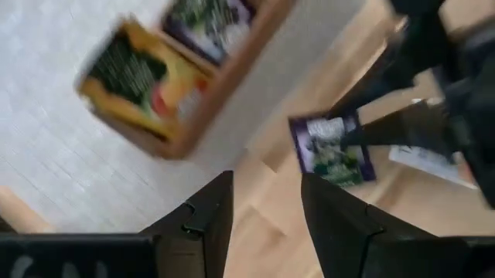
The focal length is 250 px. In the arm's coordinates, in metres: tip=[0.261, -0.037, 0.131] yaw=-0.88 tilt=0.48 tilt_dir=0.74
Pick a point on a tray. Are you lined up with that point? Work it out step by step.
Tray: pixel (193, 84)
Spot straight below the gripper: (264, 178)
Offset right in the picture: about -0.060 m
Offset up in the picture: about 0.080 m
Picture right, in the arm's axes = (cos(yaw), sin(yaw)) = (cos(-0.88), sin(-0.88)) = (0.637, -0.771)
Picture up, in the arm's axes = (-sin(yaw), cos(yaw)) = (0.771, 0.637)
Move = offset right * picture right + offset up * picture up = -0.060 * (0.637, -0.771) + 0.080 * (0.771, 0.637) = (0.023, 0.097) m
Goal = tip + move = (0.261, -0.037) + (0.023, 0.097) = (0.284, 0.060) m
Length of the move = sqrt(0.023^2 + 0.097^2) = 0.100 m
Lined up (within 0.02 m)? 0.100 >= 0.02, so no
